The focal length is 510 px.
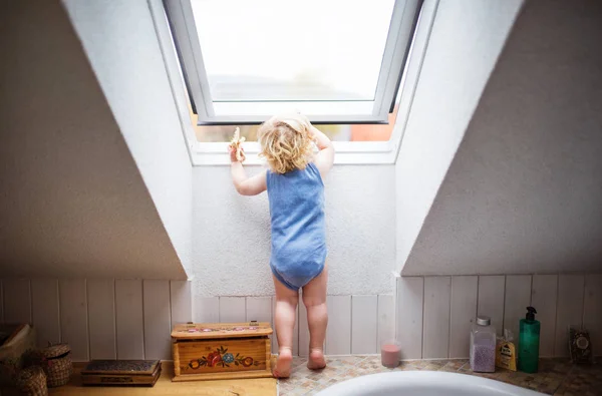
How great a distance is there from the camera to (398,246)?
2.08 m

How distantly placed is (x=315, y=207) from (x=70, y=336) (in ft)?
3.74

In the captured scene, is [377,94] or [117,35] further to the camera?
[377,94]

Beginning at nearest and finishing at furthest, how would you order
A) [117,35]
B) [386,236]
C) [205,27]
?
[117,35] < [205,27] < [386,236]

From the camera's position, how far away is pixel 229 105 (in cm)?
207

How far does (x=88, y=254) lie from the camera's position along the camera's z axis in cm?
188

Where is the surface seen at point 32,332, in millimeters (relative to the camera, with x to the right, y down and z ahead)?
(-1041, 522, 1979)

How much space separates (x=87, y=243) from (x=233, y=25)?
924 mm

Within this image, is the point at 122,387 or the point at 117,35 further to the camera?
the point at 122,387

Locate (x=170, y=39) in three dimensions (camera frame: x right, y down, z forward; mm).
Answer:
(-440, -532, 1713)

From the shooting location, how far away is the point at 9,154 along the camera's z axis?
138cm

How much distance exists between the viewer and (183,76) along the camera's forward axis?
1.91m

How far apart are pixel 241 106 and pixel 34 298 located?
3.74ft

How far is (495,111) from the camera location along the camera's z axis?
4.40ft

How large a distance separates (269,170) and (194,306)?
66 cm

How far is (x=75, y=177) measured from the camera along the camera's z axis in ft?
4.86

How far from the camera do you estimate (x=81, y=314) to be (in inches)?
81.4

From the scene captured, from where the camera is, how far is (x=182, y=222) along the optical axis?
194 cm

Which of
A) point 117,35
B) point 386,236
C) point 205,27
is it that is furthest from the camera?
point 386,236

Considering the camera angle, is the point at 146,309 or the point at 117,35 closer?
the point at 117,35

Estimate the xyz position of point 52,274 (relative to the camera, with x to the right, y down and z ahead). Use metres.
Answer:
(-0.98, 0.30, 2.02)

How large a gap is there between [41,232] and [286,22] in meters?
1.11

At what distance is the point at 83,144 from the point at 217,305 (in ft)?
3.21
